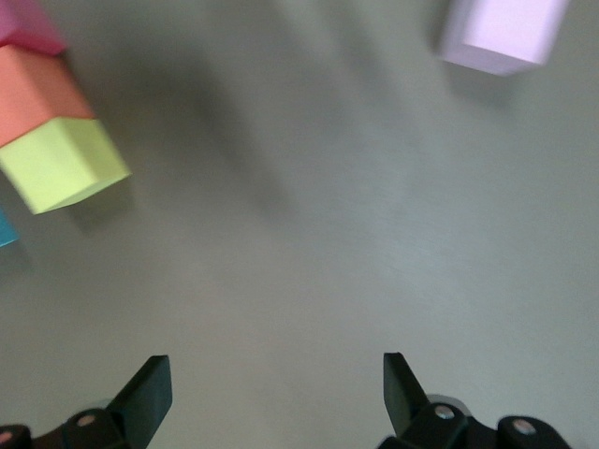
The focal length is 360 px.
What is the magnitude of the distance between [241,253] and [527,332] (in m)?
0.330

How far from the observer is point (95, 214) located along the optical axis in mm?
368

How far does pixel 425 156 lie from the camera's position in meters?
0.359

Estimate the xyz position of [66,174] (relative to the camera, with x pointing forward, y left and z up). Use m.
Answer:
(0.302, 0.197, 0.043)

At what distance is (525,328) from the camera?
40.2 centimetres

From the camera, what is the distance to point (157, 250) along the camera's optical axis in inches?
14.86

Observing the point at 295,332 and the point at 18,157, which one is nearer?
the point at 18,157

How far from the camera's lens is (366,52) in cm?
33.7

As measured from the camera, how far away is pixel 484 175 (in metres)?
0.364

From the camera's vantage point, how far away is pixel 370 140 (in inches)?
13.98

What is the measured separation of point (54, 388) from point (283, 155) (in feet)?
1.230

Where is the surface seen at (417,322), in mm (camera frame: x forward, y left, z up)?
(399, -128, -106)

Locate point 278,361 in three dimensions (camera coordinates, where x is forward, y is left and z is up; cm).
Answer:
(40.9, 2.6, -15.3)

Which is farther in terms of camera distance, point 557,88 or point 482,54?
point 557,88

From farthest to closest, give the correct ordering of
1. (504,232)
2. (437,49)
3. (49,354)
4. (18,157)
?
(49,354) > (504,232) > (437,49) > (18,157)

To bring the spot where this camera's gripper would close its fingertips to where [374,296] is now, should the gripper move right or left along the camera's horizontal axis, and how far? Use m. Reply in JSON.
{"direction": "right", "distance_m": 0.090}

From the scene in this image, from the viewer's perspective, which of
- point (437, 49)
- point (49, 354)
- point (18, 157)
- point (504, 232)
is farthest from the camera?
point (49, 354)

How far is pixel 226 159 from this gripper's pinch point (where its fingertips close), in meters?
0.238

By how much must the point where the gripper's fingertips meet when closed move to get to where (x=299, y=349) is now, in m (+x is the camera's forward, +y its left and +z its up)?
(0.242, -0.008, -0.079)

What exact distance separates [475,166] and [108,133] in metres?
0.363

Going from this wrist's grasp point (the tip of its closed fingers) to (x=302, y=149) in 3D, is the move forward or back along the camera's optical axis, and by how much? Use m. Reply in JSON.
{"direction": "forward", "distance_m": 0.192}

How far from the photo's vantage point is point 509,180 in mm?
365

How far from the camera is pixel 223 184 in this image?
14.27 inches

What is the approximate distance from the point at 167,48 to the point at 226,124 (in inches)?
3.37

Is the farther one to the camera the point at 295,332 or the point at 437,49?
the point at 295,332

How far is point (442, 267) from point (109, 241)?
1.150 ft

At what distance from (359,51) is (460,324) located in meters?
0.304
